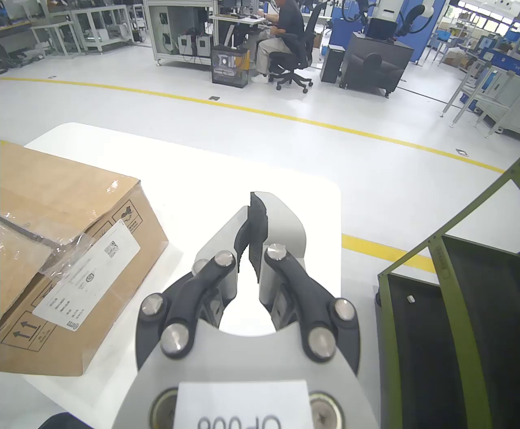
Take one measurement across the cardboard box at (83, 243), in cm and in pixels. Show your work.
Real span: about 26.6 cm
Endpoints: (83, 164), (83, 372)
Span in the image = 372 - 164 = 208 px
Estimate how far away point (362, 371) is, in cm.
69.7
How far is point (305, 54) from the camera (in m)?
2.335
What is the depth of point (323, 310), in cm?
6.5
